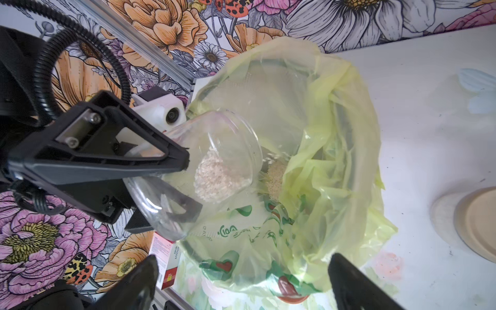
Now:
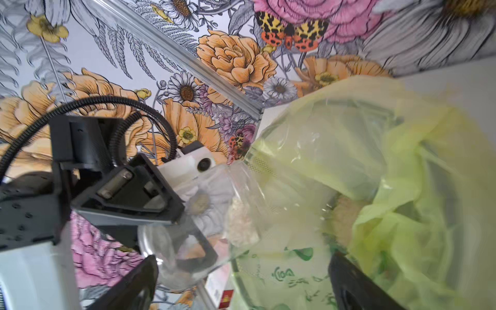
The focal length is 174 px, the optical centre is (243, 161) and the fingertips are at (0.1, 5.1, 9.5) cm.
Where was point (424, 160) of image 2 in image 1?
[334, 105]
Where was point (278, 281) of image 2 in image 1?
[224, 237]
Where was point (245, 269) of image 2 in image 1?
[193, 233]
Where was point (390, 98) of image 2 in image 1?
[311, 56]
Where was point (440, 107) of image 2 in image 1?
[343, 62]
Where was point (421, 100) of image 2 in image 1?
[331, 58]
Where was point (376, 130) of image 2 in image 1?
[300, 88]
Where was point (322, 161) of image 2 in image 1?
[258, 122]
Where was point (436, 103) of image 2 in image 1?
[341, 59]
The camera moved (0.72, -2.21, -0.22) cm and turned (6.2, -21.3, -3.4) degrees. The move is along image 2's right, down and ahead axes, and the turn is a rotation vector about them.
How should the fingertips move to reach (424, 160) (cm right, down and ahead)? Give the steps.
In image 1: (334, 105)
Lens distortion: small, but non-square pixels can throw off triangulation
Depth ≈ 11.0 cm
Right of the camera = (x - centre x) · depth / focal length = (424 - 243) · 11.0 / 174 = 11.4 cm
Down from the camera = (y - centre y) · depth / focal length = (160 - 161) · 11.0 / 174 = -0.1 cm
Offset = (right, down, depth) - fingertips = (11.4, -0.1, 11.0) - (0.1, 5.1, 9.5) = (11.3, -5.2, 1.5) cm
If I closed now, would that point be between the fingertips? no
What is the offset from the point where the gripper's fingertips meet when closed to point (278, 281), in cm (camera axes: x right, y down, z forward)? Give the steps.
In image 1: (224, 237)
Lens distortion: small, but non-square pixels can throw off triangulation
Depth ≈ 20.7 cm
Right of the camera ≈ 4.2 cm
Down from the camera ≈ 13.3 cm
Offset = (right, down, depth) - fingertips = (4.2, 13.3, 20.7) - (0.1, 5.1, 9.5) = (4.1, 8.2, 11.2) cm
If I closed now, would that point be between the fingertips? no
